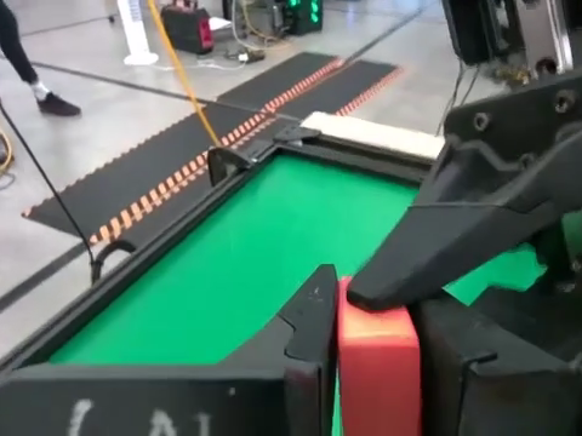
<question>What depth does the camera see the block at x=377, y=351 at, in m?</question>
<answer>0.071 m</answer>
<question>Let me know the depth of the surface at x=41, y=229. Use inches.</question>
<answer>78.8 in</answer>
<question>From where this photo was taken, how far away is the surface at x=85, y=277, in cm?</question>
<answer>172.7 cm</answer>
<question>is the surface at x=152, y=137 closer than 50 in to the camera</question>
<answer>no</answer>
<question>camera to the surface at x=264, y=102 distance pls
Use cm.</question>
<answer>313.3 cm</answer>
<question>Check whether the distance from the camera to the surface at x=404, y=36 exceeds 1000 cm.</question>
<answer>no</answer>
